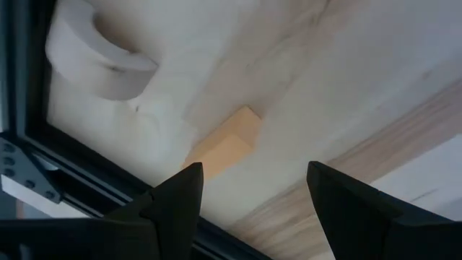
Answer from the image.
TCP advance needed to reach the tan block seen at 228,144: 22 millimetres.
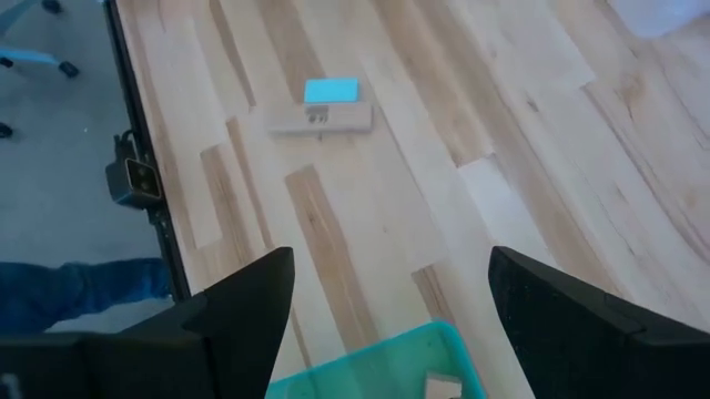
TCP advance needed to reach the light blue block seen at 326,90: 336 millimetres.
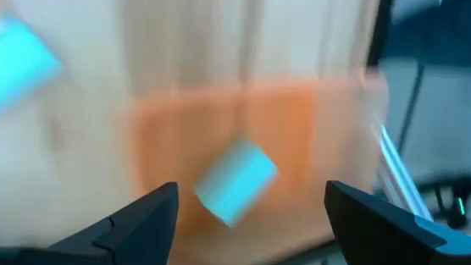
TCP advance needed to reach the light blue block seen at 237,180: 96 millimetres.
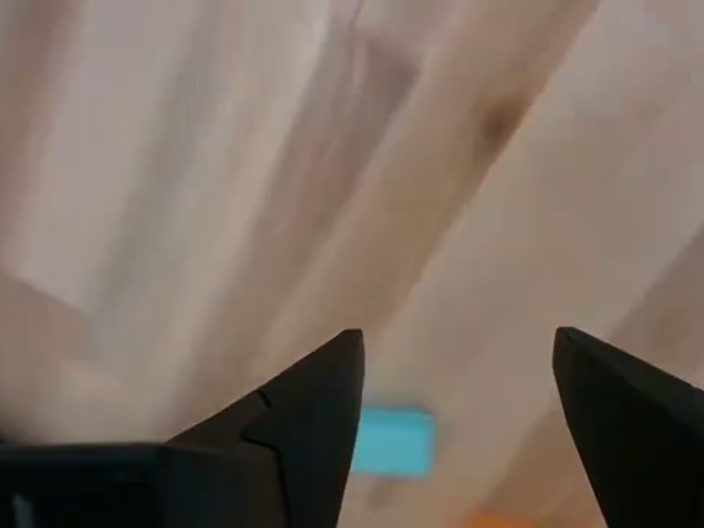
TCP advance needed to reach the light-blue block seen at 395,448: 96 millimetres.
